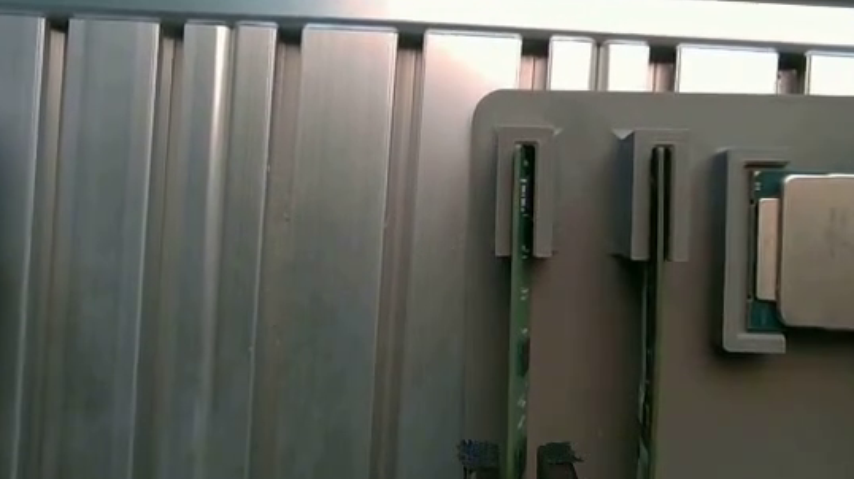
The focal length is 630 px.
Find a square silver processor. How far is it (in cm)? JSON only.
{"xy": [850, 226], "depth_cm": 17.1}
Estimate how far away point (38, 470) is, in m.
0.205
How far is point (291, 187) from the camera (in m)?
0.202
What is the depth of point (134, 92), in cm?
20.4
